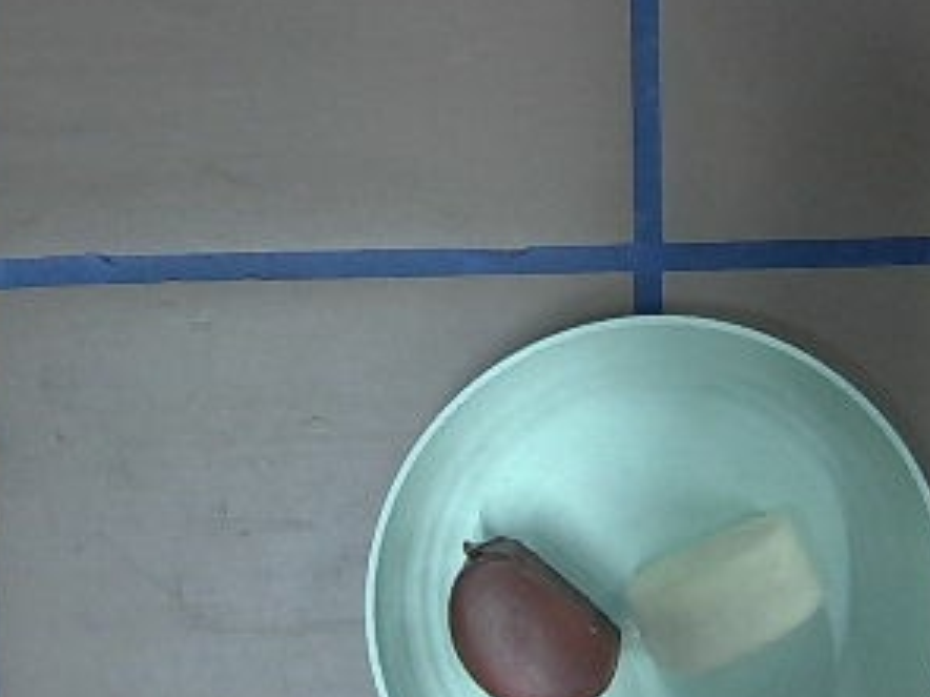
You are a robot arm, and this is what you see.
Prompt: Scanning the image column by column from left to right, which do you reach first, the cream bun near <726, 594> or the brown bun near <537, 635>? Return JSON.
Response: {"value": "the brown bun"}

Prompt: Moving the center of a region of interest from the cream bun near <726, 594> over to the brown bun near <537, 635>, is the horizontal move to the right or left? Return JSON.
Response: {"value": "left"}

